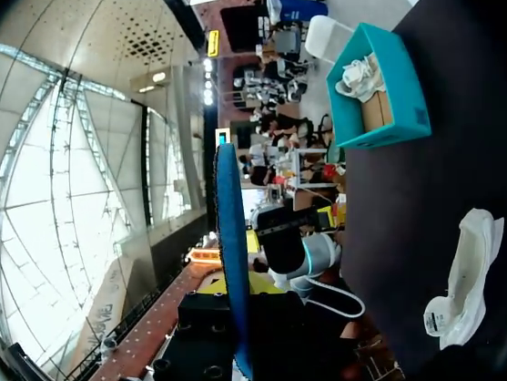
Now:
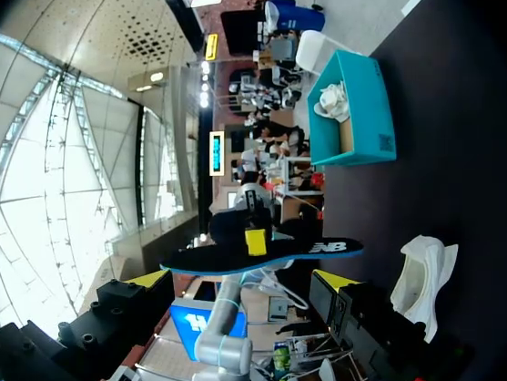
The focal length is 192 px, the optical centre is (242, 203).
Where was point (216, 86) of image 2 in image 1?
[219, 82]
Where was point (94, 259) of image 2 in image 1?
[102, 261]
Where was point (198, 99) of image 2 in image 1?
[202, 97]
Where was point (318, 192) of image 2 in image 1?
[330, 184]
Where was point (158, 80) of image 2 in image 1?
[161, 80]
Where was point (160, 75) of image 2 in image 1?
[162, 75]
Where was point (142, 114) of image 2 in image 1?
[146, 115]
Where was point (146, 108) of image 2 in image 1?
[149, 109]
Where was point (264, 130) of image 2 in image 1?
[272, 123]
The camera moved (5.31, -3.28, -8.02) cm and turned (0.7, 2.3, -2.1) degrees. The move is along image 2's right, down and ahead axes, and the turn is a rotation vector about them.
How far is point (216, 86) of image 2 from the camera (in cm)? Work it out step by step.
In image 1: (219, 82)
Lens distortion: too large to triangulate
Depth: about 548.7 cm
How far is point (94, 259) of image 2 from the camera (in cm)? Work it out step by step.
In image 1: (102, 261)
Lens distortion: too large to triangulate
Depth: about 330.5 cm
